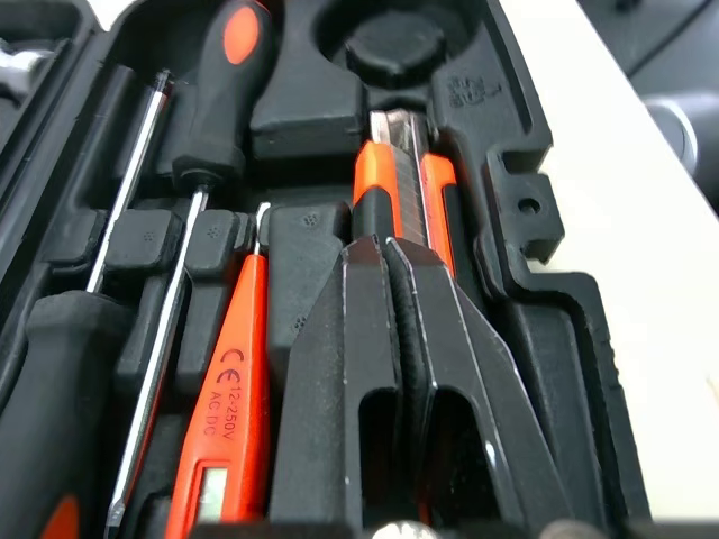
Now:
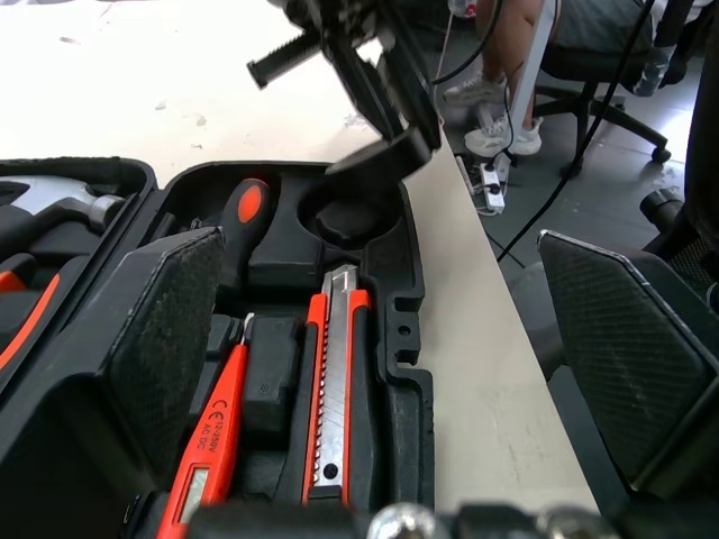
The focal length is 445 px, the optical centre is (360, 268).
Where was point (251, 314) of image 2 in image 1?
[264, 206]
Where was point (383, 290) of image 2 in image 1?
[477, 143]
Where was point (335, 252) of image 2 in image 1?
[383, 95]
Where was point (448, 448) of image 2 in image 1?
hidden
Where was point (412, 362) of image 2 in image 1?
[544, 262]
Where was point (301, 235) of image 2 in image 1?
[327, 72]
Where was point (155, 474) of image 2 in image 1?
on the gripper
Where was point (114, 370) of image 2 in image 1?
on the gripper
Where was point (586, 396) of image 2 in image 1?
on the gripper
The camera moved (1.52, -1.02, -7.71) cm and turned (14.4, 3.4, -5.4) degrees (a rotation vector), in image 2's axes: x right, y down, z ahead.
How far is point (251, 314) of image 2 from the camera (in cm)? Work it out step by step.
Match in image 1: (264, 206)
Lens distortion: small
Without the rotation = (264, 206) rotated by (-14.4, -3.4, 5.4) degrees = (238, 308)
Shift in x = 238 - 251 = -13 px
Pixels from centre = 238 - 360 = -122 px
Depth = (focal length * move right - pixels from centre * move ahead) / shift = (445 * 1.52 - (-122) * (-7.71)) / (-13) = (676.4 - 940.62) / (-13) = -264.22 / (-13) = 20.3 cm
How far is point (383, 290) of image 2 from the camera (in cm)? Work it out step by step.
Match in image 1: (477, 143)
Lens distortion: small
Without the rotation = (477, 143) rotated by (-14.4, -3.4, 5.4) degrees = (451, 268)
Shift in x = 451 - 383 = 68 px
Pixels from centre = 451 - 360 = 91 px
Depth = (focal length * move right - pixels from centre * move ahead) / shift = (445 * 1.52 - 91 * (-7.71)) / 68 = (676.4 - (-701.61)) / 68 = 1378.01 / 68 = 20.3 cm
